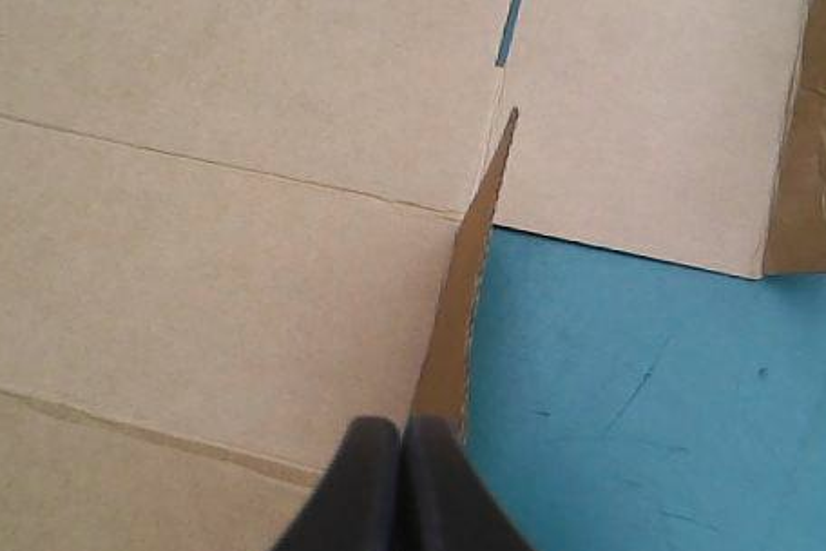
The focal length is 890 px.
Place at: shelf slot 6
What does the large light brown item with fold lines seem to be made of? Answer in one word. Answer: Cardboard
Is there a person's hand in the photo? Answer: No, there is no hand in view.
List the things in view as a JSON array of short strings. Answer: ["unfolded brown cardboard", "blue surface", "dark gripper fingers"]
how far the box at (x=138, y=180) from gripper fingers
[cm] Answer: The separation between the fingertips and the box at (x=138, y=180) measures 25.3 cm.
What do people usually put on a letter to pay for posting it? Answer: A postage stamp
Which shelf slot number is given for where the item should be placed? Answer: The item should go in shelf slot 6.
